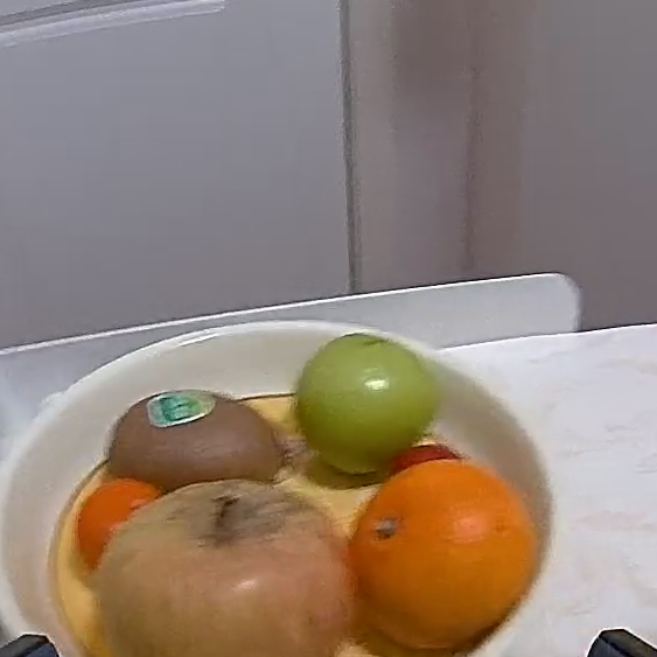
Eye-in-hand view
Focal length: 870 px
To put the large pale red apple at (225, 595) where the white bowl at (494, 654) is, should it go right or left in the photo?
right

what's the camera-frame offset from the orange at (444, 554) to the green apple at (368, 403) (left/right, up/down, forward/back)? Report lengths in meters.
0.019 left, 0.046 up, 0.061 forward

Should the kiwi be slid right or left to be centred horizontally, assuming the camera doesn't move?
right

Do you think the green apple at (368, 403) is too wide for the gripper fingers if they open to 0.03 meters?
yes

